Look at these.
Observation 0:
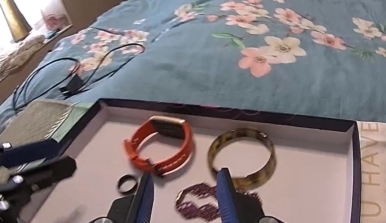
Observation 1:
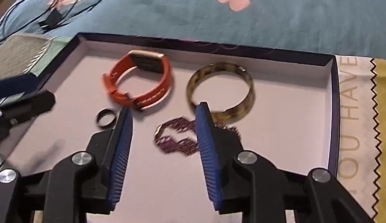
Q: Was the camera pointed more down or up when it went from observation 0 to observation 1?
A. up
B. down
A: B. down
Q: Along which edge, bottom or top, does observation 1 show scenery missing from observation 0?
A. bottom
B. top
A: A. bottom
